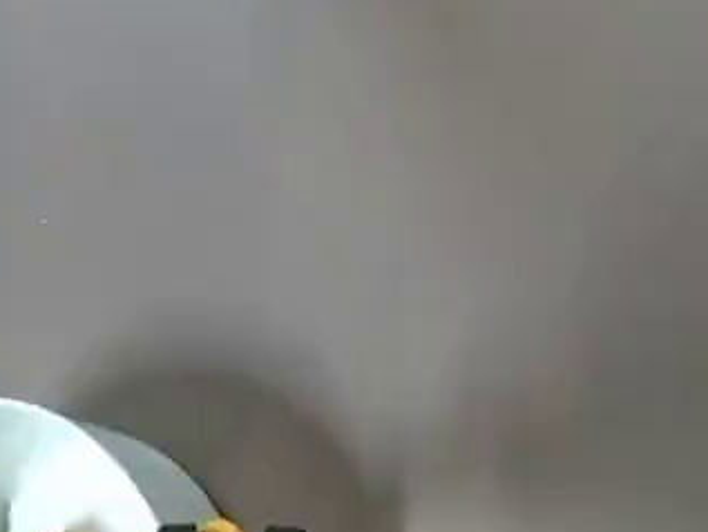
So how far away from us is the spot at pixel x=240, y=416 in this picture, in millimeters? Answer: 223 millimeters
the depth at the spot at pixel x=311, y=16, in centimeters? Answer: 23.0 centimeters
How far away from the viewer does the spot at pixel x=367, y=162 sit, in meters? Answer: 0.218 meters
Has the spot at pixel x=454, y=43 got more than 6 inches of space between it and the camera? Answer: Yep
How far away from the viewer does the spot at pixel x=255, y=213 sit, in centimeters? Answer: 22.9 centimeters
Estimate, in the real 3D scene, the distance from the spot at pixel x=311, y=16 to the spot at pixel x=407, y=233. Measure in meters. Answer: 0.066 meters
